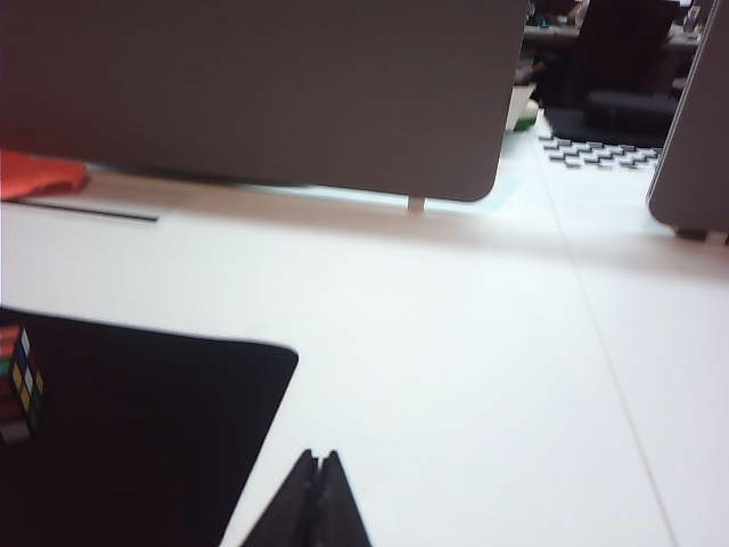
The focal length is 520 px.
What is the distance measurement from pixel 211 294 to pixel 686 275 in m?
0.55

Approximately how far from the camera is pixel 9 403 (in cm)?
33.7

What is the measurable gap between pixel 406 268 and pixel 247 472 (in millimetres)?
312

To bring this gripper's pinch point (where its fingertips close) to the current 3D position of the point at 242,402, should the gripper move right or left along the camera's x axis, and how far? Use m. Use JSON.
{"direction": "left", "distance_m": 0.090}

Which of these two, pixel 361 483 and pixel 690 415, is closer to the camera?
pixel 361 483

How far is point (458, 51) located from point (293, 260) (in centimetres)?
31.2

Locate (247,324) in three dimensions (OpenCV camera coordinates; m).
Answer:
(-0.116, 0.049, 0.488)

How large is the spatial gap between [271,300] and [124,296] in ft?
0.47

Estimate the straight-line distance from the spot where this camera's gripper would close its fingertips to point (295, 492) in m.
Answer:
0.01

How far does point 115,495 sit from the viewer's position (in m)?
0.32

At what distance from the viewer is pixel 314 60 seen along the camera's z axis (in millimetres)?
642

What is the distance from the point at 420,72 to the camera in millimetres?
630

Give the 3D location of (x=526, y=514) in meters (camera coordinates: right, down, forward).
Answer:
(0.099, 0.154, 0.332)

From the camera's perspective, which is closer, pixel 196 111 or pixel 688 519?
pixel 688 519

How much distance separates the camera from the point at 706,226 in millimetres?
683

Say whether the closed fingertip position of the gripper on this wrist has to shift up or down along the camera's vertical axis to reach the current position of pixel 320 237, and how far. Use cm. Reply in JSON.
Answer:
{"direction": "up", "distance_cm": 8.1}

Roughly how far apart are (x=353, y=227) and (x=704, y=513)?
18.60 inches

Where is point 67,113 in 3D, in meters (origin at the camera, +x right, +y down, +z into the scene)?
(-0.432, -0.226, 0.742)

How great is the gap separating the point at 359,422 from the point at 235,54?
0.49 metres

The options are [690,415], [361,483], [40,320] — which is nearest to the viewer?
[361,483]

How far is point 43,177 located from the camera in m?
0.71

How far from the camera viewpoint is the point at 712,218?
0.68 meters

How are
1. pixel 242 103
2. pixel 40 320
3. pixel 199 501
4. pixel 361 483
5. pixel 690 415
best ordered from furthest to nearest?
pixel 242 103 > pixel 40 320 > pixel 690 415 > pixel 361 483 > pixel 199 501

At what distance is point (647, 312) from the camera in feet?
1.79

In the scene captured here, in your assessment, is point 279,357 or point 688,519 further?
point 279,357

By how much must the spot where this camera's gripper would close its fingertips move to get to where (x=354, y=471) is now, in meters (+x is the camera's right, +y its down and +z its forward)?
(-0.002, 0.098, 0.257)

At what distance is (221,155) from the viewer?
73.7 centimetres
